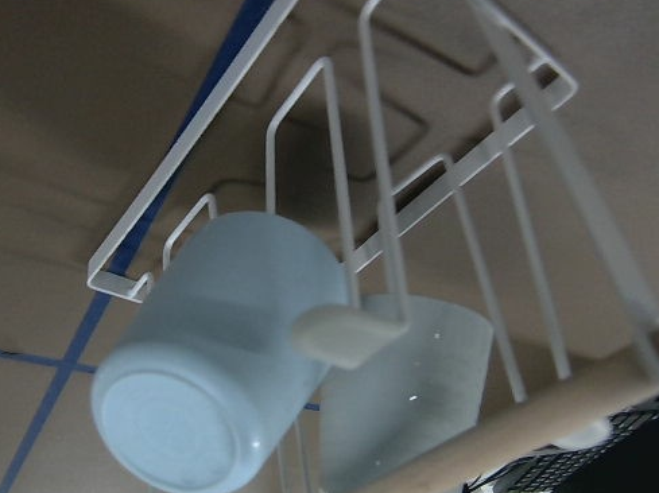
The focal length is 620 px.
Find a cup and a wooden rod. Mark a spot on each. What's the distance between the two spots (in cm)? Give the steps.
Cup: pixel (204, 384), depth ≈ 17.5 cm
Wooden rod: pixel (613, 384), depth ≈ 14.6 cm
Gap across the image ≈ 9.9 cm
Depth gap = 17.5 − 14.6 = 2.9 cm
Total distance = √(gap across the image² + depth gap²) = √(9.9² + 2.9²) = 10.3 cm
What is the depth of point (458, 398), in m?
0.243
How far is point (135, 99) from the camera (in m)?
0.268
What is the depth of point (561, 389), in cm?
15.7
